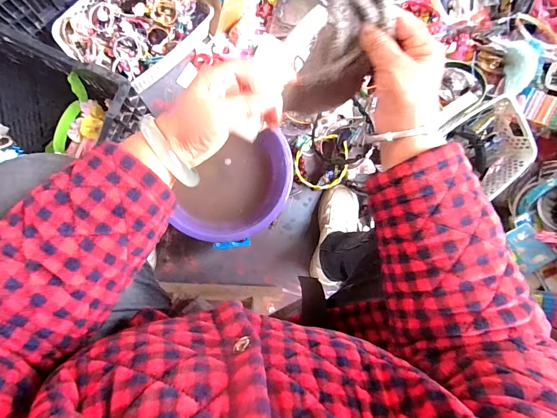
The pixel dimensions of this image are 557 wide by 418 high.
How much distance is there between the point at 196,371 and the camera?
0.710 ft

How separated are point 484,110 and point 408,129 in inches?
25.98

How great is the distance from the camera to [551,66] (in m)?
0.859

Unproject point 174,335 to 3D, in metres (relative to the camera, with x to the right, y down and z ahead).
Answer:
(-0.081, 0.097, 0.266)

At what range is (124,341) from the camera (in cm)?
25.0

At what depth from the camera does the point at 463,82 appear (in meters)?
0.834

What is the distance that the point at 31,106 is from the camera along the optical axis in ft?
2.357

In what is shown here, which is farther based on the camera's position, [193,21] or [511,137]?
[511,137]

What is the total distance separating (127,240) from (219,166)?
49.5cm

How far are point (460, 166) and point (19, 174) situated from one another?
1.282ft

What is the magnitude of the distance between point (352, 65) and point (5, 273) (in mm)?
335

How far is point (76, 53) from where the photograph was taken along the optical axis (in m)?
0.648

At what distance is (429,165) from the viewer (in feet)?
0.955

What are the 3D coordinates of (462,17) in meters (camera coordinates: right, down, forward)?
(0.469, -0.490, 0.855)

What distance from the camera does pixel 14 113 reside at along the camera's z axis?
71.2 centimetres

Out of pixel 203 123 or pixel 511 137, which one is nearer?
pixel 203 123

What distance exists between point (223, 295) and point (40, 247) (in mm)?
565

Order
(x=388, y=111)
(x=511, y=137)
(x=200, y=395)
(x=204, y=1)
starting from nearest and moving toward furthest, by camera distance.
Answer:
(x=200, y=395), (x=388, y=111), (x=204, y=1), (x=511, y=137)

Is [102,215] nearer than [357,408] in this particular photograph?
No

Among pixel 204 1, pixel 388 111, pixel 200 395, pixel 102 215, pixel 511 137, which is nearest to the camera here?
pixel 200 395

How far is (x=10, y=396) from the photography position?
0.683 feet

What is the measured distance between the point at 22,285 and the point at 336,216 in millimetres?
623

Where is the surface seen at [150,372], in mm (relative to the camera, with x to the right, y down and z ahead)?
(-81, 102, 216)
